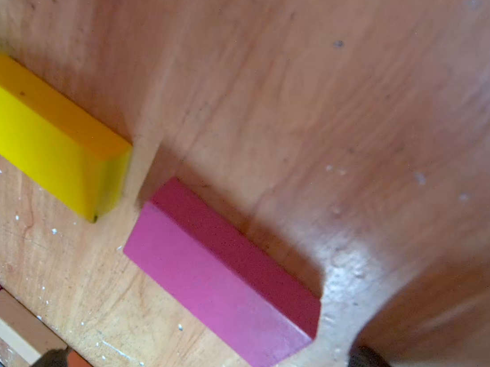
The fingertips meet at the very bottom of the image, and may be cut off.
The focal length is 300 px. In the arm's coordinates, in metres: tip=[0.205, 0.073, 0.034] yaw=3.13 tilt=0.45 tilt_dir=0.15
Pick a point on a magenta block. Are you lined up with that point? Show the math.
Magenta block: at (222, 275)
Spot straight below the gripper: (222, 343)
Gap right in the picture ~ -0.001 m
Gap up in the picture ~ 0.029 m
Picture right, in the arm's axes = (cos(yaw), sin(yaw)) = (cos(3.13), sin(3.13)) = (-1.000, 0.012)
Picture up, in the arm's axes = (-sin(yaw), cos(yaw)) = (-0.012, -1.000)
Move = gap right * picture right + gap up * picture up = -0.001 * (-1.000, 0.012) + 0.029 * (-0.012, -1.000) = (0.001, -0.029) m
New position = tip + move = (0.205, 0.073) + (0.001, -0.029) = (0.206, 0.044) m
Distance to move = sqrt(0.001**2 + (-0.029)**2) = 0.029 m
Lined up (within 0.02 m)? 0.029 >= 0.02, so no
